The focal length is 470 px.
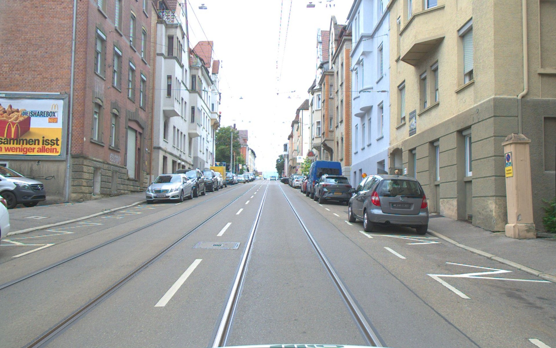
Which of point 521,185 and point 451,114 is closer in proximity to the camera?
point 521,185

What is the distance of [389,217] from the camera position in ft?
42.1

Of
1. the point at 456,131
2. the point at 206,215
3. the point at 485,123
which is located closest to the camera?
the point at 485,123

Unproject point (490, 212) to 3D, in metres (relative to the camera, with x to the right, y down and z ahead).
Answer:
(5.86, 1.10, 13.13)

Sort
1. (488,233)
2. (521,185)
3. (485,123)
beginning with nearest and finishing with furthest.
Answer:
(521,185), (488,233), (485,123)

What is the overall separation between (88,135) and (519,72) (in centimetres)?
1841

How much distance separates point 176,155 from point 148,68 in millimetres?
11328

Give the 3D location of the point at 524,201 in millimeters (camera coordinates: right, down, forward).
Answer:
(6109, 730, 11786)

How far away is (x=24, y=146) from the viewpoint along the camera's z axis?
21.7 meters

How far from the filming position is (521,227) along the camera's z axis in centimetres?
1167

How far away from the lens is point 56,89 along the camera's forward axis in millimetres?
21974

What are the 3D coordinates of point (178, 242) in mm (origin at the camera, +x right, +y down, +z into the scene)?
(-2243, 1472, 10082)

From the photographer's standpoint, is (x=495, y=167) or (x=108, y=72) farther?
(x=108, y=72)

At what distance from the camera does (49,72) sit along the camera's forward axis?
2203 cm

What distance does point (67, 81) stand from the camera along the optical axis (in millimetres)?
22034

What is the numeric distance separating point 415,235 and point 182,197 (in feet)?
47.9

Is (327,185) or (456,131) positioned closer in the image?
(456,131)

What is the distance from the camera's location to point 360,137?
1306 inches

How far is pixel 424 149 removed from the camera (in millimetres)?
18756

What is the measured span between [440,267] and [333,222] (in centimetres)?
727

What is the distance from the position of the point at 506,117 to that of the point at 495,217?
2.65 metres

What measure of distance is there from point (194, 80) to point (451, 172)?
3889 cm

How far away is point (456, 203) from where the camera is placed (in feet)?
51.2
